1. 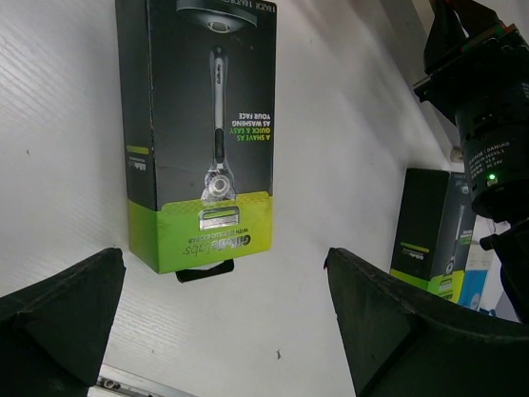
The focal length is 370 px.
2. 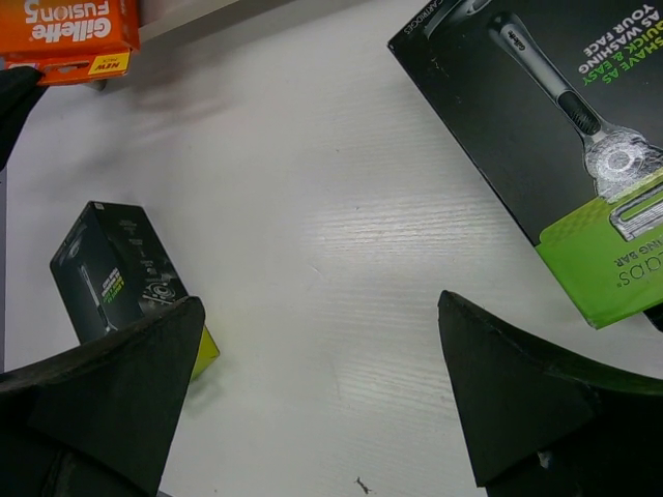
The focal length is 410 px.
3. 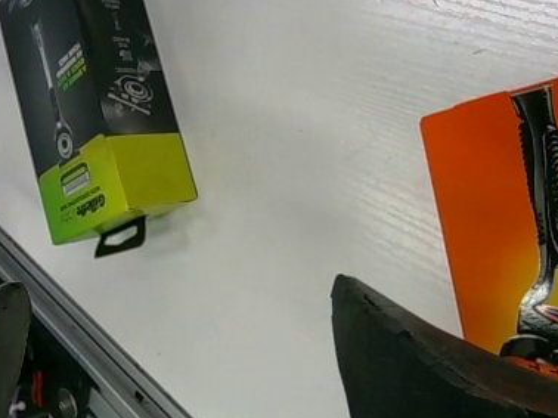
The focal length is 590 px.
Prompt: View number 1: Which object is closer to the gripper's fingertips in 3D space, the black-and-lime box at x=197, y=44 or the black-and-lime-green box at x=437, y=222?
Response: black-and-lime box

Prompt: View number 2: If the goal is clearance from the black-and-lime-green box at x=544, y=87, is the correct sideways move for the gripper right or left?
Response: left

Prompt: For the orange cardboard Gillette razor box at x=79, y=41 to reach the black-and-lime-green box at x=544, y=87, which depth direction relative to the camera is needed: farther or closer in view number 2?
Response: closer

